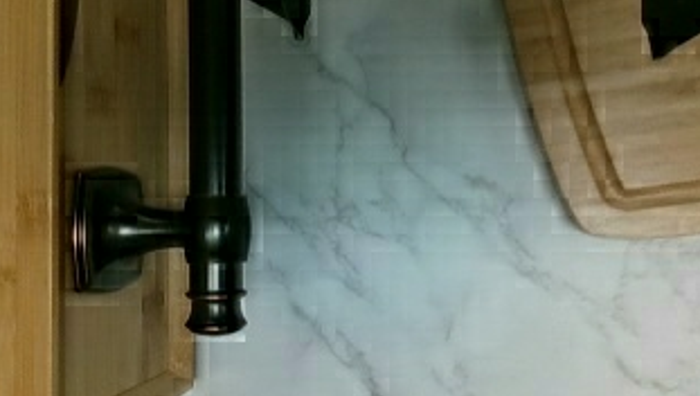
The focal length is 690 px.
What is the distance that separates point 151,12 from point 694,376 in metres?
0.31

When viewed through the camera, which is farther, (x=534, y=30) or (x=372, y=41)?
(x=372, y=41)

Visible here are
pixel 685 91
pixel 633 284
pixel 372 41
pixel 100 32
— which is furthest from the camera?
pixel 372 41

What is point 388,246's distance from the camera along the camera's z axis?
1.173 ft

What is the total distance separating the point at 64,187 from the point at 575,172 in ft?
0.72

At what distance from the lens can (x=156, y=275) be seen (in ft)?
1.11

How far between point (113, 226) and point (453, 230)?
0.16 m

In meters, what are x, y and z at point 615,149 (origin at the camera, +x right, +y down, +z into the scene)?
(0.121, -0.022, 0.319)

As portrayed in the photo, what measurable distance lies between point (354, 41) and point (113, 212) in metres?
0.15

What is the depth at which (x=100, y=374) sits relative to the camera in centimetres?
28.9

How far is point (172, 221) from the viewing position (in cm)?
28.3

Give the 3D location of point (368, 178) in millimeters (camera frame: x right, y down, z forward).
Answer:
(9, -10, 359)

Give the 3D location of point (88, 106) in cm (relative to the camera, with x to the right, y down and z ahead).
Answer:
(-10.7, -3.7, 28.2)

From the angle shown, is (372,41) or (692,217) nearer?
(692,217)

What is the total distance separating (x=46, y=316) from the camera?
9.77 inches

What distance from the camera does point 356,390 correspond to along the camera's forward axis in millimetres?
361

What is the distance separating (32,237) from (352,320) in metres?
0.17

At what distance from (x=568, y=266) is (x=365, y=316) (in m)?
0.10

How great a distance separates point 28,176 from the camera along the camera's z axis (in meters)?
0.25

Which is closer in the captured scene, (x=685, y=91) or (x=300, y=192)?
(x=685, y=91)

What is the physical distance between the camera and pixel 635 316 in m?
0.33

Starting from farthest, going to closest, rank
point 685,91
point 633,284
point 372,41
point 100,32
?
point 372,41, point 633,284, point 685,91, point 100,32

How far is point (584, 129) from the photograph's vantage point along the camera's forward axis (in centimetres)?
32.1
